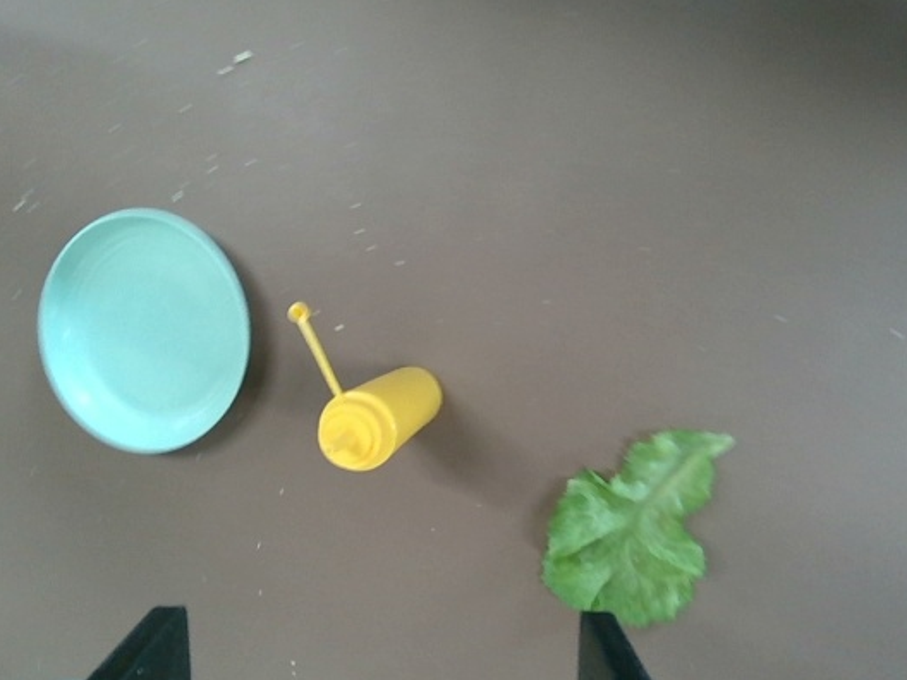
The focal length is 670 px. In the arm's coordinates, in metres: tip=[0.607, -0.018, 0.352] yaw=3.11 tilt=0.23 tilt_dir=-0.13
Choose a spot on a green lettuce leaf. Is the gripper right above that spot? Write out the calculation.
Green lettuce leaf: at (622, 557)
Spot straight below the gripper: (521, 419)
Gap right in the picture: about 0.075 m
Gap up in the picture: about -0.100 m
Picture right, in the arm's axes = (cos(yaw), sin(yaw)) = (cos(3.11), sin(3.11)) = (-1.000, 0.032)
Picture up, in the arm's axes = (-sin(yaw), cos(yaw)) = (-0.032, -1.000)
Move = gap right * picture right + gap up * picture up = 0.075 * (-1.000, 0.032) + (-0.100) * (-0.032, -1.000) = (-0.072, 0.102) m
Target = tip + move = (0.607, -0.018) + (-0.072, 0.102) = (0.535, 0.084) m
Distance to move = sqrt((-0.072)^2 + 0.102^2) = 0.125 m
Lined up (within 0.02 m)? 0.125 >= 0.02, so no
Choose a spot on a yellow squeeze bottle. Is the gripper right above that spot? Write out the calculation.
Yellow squeeze bottle: at (370, 419)
Spot straight below the gripper: (521, 419)
Gap right in the picture: about -0.071 m
Gap up in the picture: about 0.020 m
Picture right, in the arm's axes = (cos(yaw), sin(yaw)) = (cos(3.11), sin(3.11)) = (-1.000, 0.032)
Picture up, in the arm's axes = (-sin(yaw), cos(yaw)) = (-0.032, -1.000)
Move = gap right * picture right + gap up * picture up = -0.071 * (-1.000, 0.032) + 0.020 * (-0.032, -1.000) = (0.070, -0.022) m
Target = tip + move = (0.607, -0.018) + (0.070, -0.022) = (0.677, -0.040) m
Distance to move = sqrt(0.070^2 + (-0.022)^2) = 0.073 m
Lined up (within 0.02 m)? 0.073 >= 0.02, so no
